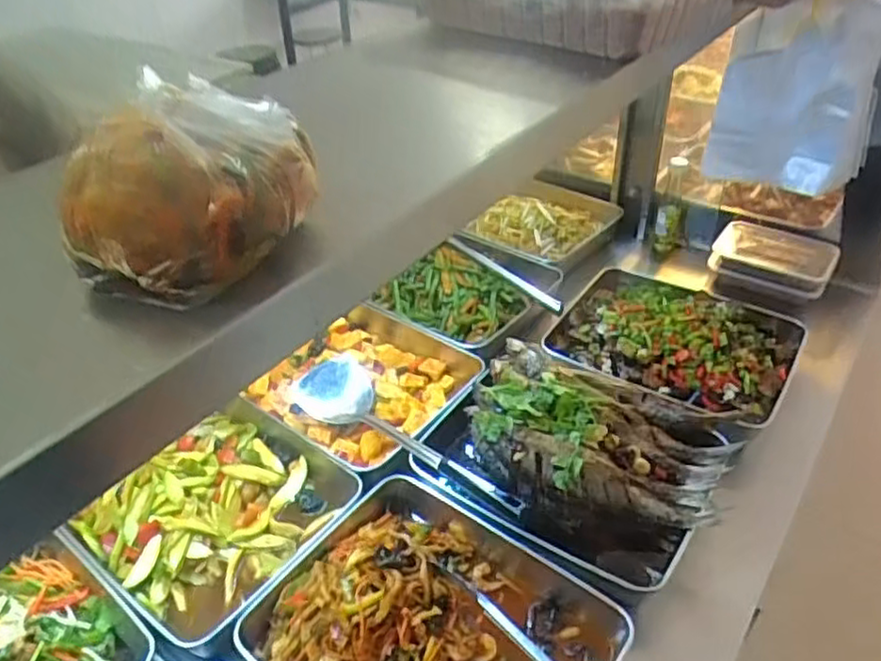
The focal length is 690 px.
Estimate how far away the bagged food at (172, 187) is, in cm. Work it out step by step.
Endpoints: (60, 190), (318, 190)
Real size ≈ 13.5 cm
Size in pixels = 318 − 60 = 258 px
Distance = focal length × real size / size in pixels = 690 × 13.5 / 258 = 36.1 cm
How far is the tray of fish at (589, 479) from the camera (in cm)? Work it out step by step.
Endpoints: (471, 399), (712, 519)
Real size ≈ 30.2 cm
Size in pixels = √((712 − 471)² + (519 − 399)²) = 269 px
Distance = focal length × real size / size in pixels = 690 × 30.2 / 269 = 77.5 cm
